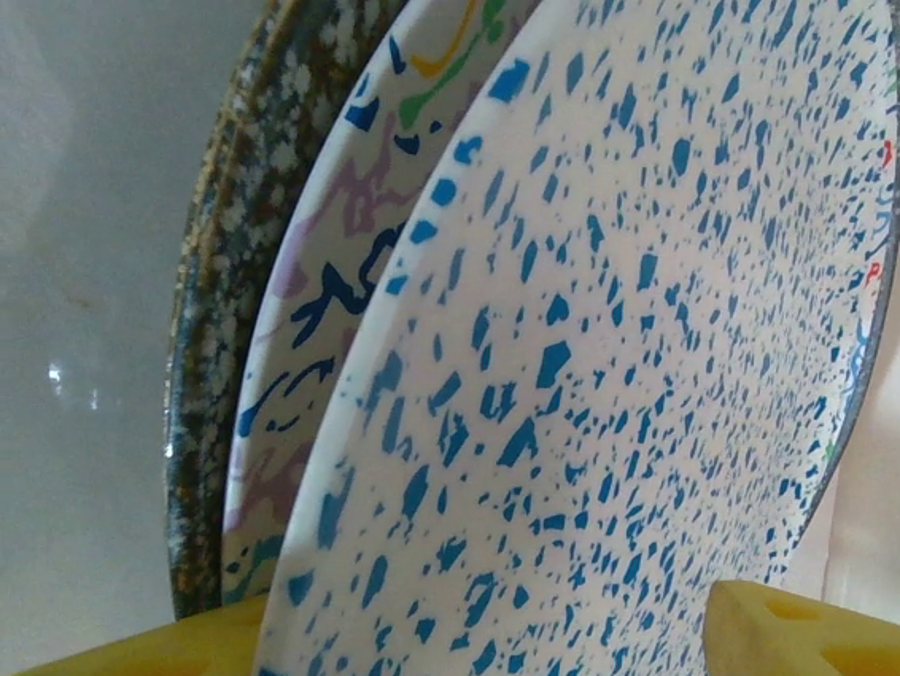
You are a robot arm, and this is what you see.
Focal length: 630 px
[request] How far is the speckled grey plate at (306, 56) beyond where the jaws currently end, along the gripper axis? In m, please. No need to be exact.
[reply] 0.01 meters
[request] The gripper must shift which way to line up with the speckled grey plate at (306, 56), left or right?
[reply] Left
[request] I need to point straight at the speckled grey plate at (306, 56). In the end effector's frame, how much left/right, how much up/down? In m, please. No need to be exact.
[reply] Left by 0.02 meters / up by 0.07 meters
